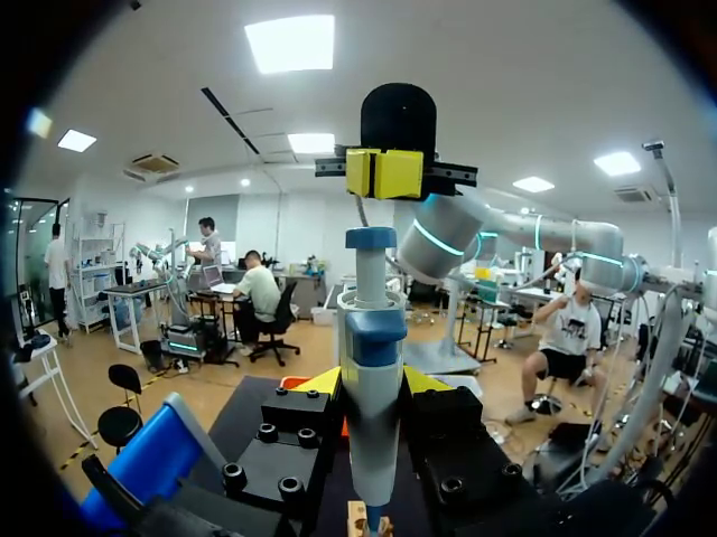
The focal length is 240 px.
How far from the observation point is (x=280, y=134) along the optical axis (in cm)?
241.5

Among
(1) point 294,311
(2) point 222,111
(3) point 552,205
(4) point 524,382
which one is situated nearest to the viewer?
(4) point 524,382

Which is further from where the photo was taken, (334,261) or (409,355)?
(334,261)

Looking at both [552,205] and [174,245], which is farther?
[552,205]

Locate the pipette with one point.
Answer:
(371, 379)

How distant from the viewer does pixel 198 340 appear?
1.934 meters

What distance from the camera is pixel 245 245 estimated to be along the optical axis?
5.026m

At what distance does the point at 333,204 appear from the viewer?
515.8cm

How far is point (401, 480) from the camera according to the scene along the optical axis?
0.342m

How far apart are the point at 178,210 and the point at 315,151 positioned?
4457 millimetres

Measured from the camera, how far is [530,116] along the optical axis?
58.93 inches

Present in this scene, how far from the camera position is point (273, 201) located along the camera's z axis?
4984 mm

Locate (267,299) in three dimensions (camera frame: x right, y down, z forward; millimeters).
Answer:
(-1027, 193, 2223)

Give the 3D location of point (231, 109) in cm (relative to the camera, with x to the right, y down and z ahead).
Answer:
(-139.2, -172.0, 161.6)

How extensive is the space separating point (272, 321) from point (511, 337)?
353.3cm

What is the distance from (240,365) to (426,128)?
8.507 feet

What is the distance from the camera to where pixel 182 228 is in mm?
4728

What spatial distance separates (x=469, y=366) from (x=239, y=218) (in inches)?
216.35
